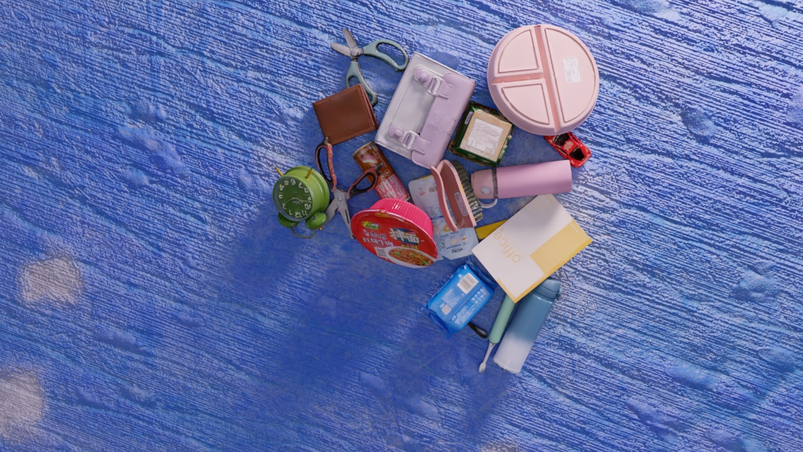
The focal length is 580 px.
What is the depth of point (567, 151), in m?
1.160
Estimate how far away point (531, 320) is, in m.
1.194
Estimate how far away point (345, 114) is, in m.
1.188
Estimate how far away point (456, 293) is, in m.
1.202
